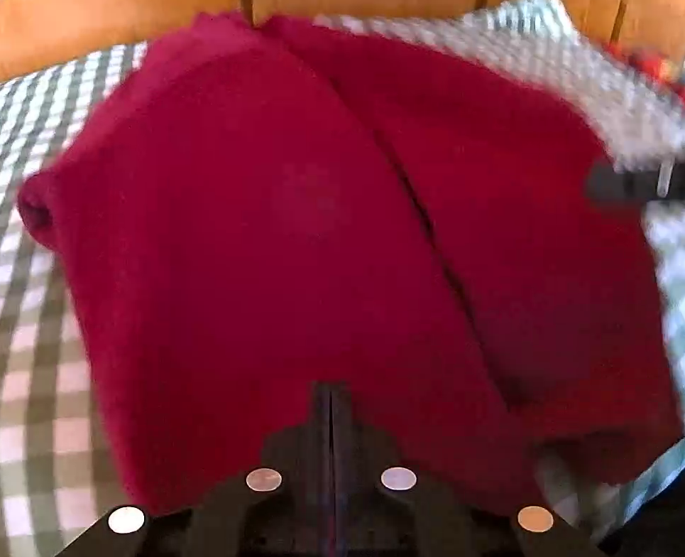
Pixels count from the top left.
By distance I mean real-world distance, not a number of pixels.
dist the spot at 353,448 to the spot at 376,366?
Estimated: 0.039 metres.

What margin of depth does the spot at 673,85 have over the spot at 543,319?
About 0.326 metres further away.

Which is nearest the camera out of the spot at 353,448 and the spot at 670,278?
Closer: the spot at 353,448

Give me the depth of the spot at 376,366.
0.123 metres.

How far is it from the spot at 13,136 over to the spot at 586,11?
My estimate is 0.861 metres.

Any idea how far the spot at 670,278 is from the spot at 673,85?
Best guess: 0.502 metres.

Check: the spot at 586,11 nearer than 0.3 metres to camera?
nope

How far away does the spot at 13,136 sit from the point where this was shot?
0.270 metres.

